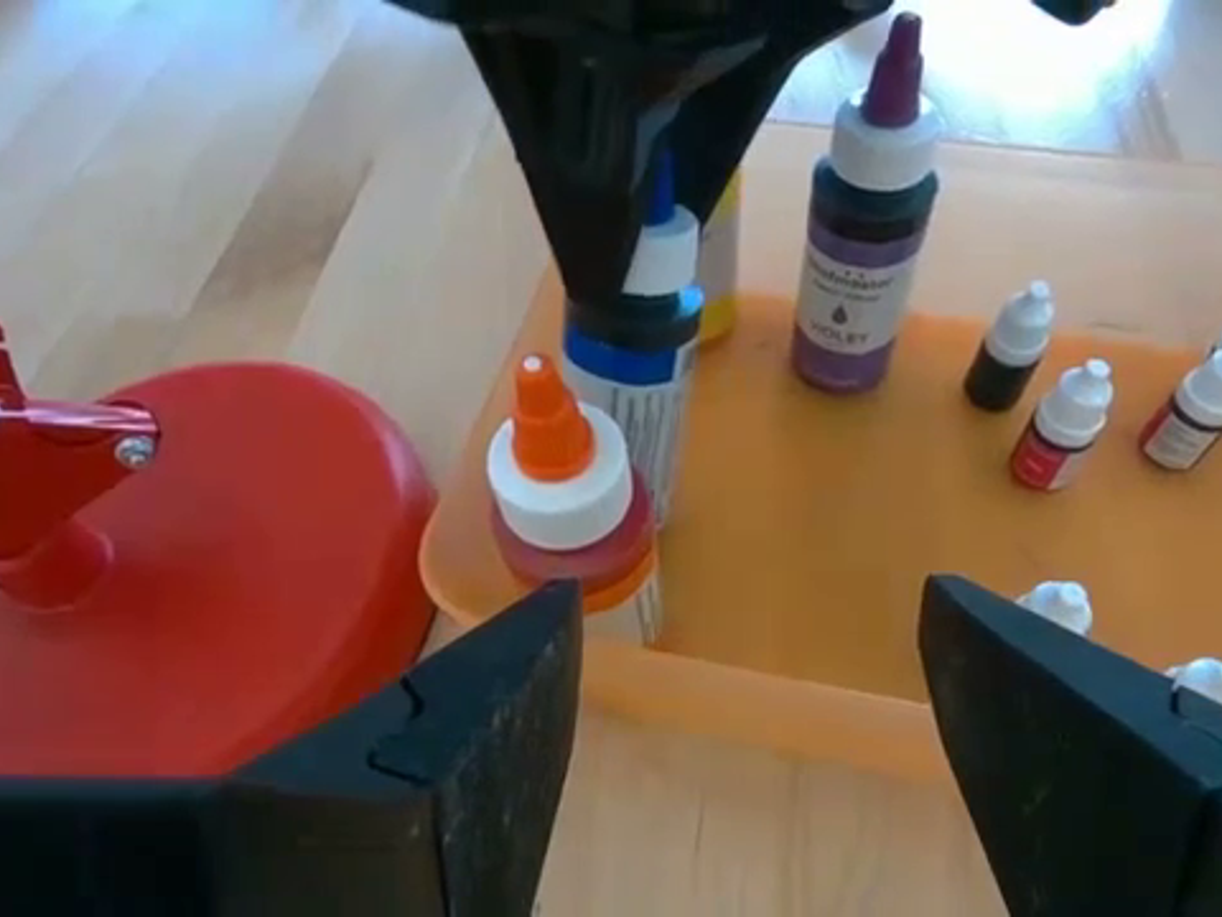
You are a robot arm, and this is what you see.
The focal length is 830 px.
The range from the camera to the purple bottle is 0.224 metres.
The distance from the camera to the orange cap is 0.146 metres.
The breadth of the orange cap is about 0.013 metres.
